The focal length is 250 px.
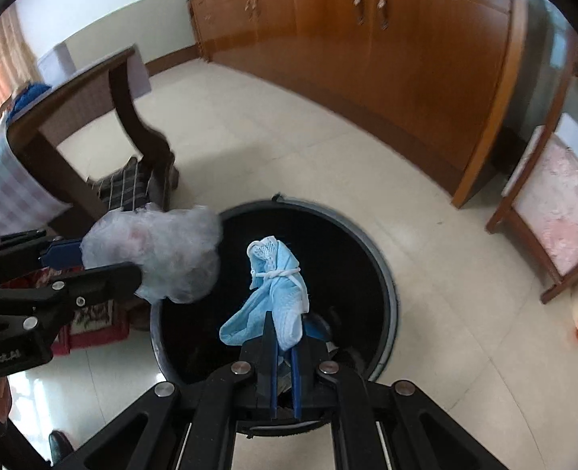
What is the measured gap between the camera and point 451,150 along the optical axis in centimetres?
51.3

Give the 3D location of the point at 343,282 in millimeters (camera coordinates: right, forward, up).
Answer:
(69, 303, -59)

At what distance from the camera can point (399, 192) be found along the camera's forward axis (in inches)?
24.03

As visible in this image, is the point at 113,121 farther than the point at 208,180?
Yes

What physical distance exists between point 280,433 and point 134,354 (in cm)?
42.6

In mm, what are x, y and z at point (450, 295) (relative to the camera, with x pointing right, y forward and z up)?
(345, 431, -122)

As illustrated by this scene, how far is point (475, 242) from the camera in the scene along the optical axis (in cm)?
50.3

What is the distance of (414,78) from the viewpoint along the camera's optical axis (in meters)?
0.485

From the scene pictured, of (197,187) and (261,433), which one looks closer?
(261,433)

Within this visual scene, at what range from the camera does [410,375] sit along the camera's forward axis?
1.148 ft

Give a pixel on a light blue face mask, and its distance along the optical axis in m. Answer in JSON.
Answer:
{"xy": [278, 275], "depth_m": 0.126}

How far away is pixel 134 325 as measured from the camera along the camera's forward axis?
0.359m

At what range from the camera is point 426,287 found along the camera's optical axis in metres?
0.448

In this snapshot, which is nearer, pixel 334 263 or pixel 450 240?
pixel 334 263

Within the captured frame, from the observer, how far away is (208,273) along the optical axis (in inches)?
5.92

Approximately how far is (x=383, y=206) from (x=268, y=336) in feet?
1.838

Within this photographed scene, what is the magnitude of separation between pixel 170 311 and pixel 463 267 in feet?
1.915

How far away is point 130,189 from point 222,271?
0.406m
